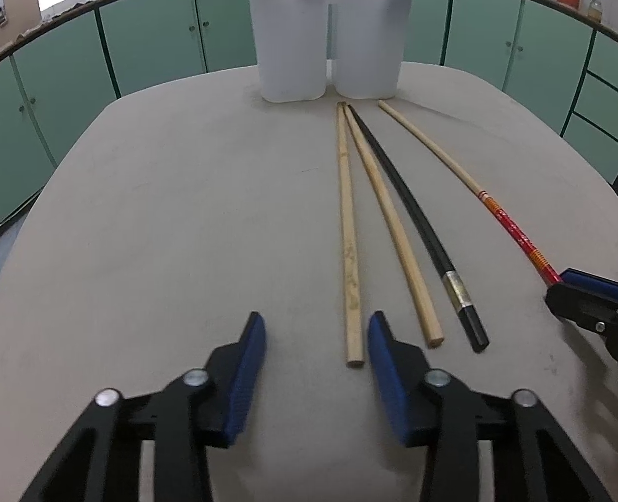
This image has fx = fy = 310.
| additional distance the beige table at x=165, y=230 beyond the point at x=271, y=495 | 0.085 m. |
